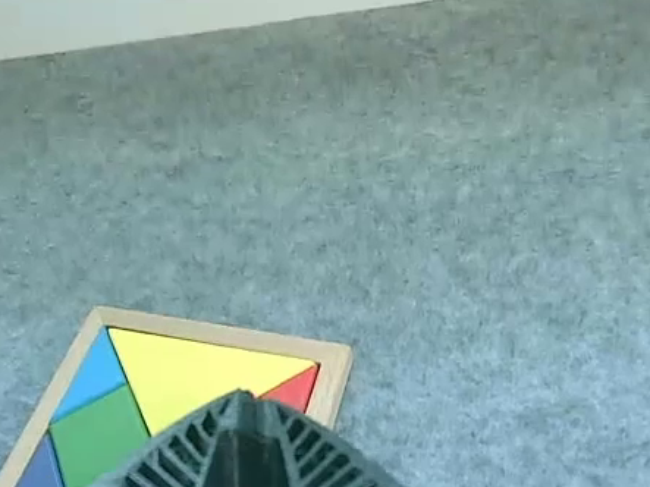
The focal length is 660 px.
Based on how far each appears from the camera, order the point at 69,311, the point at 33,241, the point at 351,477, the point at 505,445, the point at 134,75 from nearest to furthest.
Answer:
the point at 351,477 → the point at 505,445 → the point at 69,311 → the point at 33,241 → the point at 134,75

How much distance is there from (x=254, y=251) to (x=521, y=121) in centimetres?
15.0

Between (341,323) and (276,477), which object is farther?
(341,323)

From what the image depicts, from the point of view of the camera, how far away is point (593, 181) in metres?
0.308

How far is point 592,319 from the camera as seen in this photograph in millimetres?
261

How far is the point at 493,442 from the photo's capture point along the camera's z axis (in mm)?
233

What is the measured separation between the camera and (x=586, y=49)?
1.221 ft

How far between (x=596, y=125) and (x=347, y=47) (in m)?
0.154

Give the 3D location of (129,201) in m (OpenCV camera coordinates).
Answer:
(-0.104, -0.022, 0.350)

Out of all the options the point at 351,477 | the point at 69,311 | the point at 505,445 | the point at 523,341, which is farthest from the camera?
the point at 69,311

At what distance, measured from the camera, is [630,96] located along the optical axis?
0.342m

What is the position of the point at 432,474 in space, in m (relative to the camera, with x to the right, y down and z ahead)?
(0.037, 0.080, 0.228)

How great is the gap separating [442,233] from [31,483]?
0.198 metres

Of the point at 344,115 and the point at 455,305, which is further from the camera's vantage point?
the point at 344,115

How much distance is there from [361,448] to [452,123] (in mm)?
183

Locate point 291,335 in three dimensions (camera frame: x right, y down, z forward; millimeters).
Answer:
(-14, 38, 274)

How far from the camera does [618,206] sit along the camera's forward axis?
0.971 feet

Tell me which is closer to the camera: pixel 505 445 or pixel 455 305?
pixel 505 445

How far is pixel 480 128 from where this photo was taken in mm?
343

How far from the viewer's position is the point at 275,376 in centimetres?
25.5

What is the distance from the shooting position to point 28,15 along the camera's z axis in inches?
17.60

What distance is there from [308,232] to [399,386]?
9.3cm

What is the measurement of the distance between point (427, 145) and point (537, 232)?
0.077 metres
